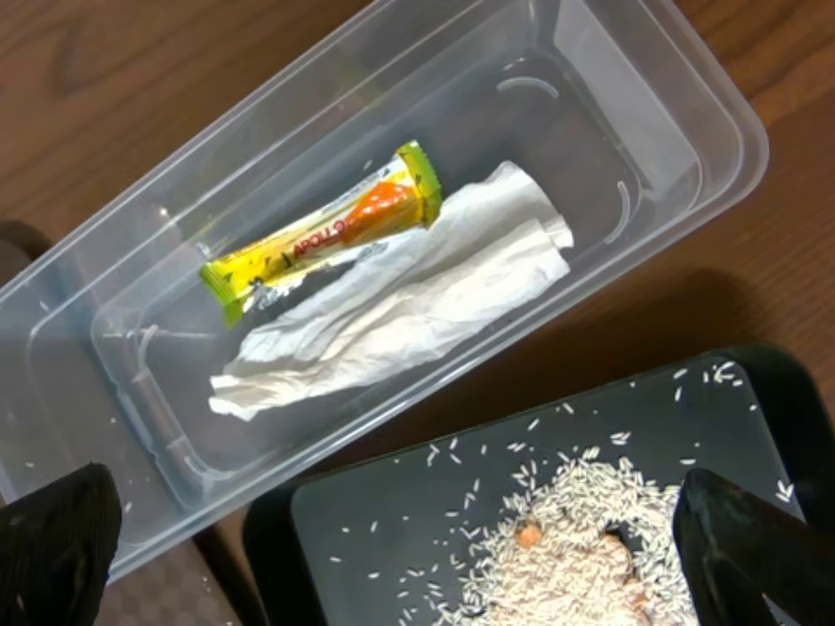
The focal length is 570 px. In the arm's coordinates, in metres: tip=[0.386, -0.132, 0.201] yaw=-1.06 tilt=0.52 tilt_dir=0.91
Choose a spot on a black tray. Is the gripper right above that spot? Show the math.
Black tray: pixel (748, 426)
Spot straight below the gripper: (478, 392)
Offset right in the image: about 0.128 m
Offset up in the image: about -0.012 m
Image right, in the arm's axes = (cos(yaw), sin(yaw)) = (cos(-1.06), sin(-1.06)) = (0.489, -0.872)
Image up, in the arm's axes = (-sin(yaw), cos(yaw)) = (0.872, 0.489)
Move = offset right * image right + offset up * image up = 0.128 * (0.489, -0.872) + (-0.012) * (0.872, 0.489) = (0.052, -0.117) m
Target = tip + move = (0.386, -0.132) + (0.052, -0.117) = (0.438, -0.249) m
Distance to move = sqrt(0.052^2 + (-0.117)^2) = 0.128 m
Lined up (within 0.02 m)? 0.128 >= 0.02, so no
